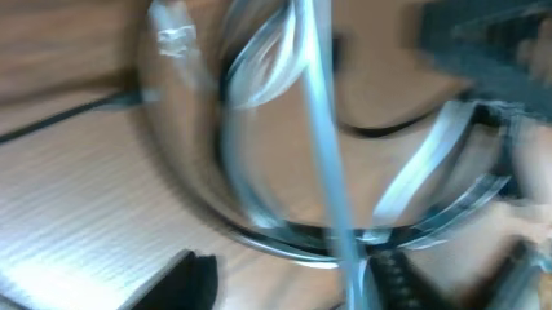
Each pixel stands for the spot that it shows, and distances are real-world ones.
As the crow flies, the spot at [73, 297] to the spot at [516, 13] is 24.3 cm.
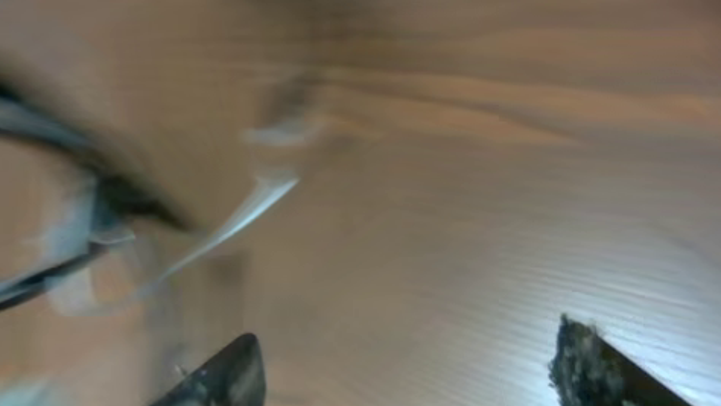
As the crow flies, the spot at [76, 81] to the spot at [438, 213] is 56.6 cm.
